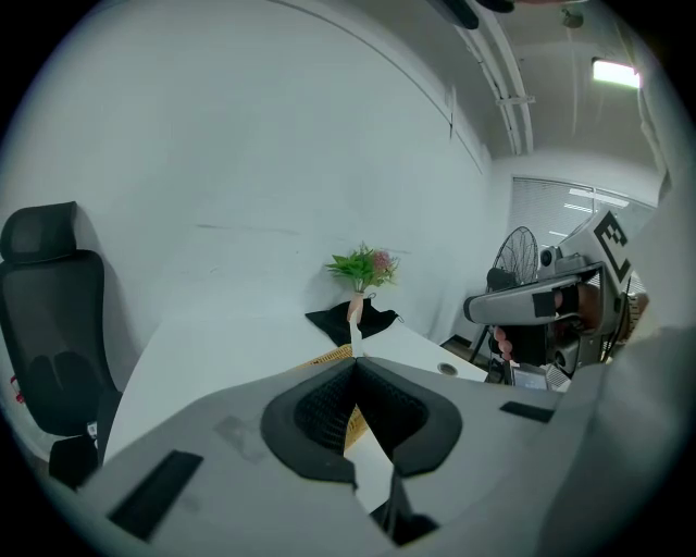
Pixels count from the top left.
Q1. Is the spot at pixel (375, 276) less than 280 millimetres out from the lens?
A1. no

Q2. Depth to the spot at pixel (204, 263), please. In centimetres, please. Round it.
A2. 39 centimetres

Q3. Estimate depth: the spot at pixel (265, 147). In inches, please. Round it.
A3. 16 inches

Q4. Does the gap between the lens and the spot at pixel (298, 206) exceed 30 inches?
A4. no

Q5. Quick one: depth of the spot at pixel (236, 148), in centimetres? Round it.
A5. 35 centimetres

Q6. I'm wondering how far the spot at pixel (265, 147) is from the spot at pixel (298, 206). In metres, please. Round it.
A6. 0.22 metres

